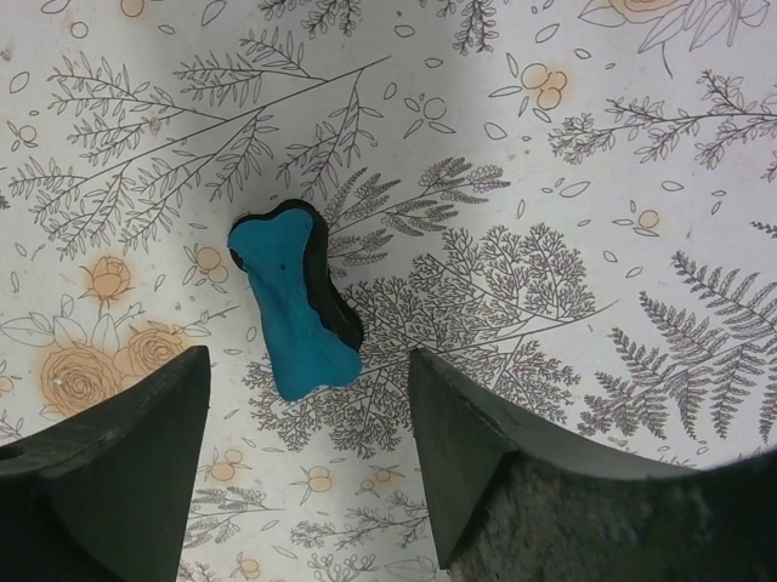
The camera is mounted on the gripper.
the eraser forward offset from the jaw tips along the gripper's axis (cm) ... 4
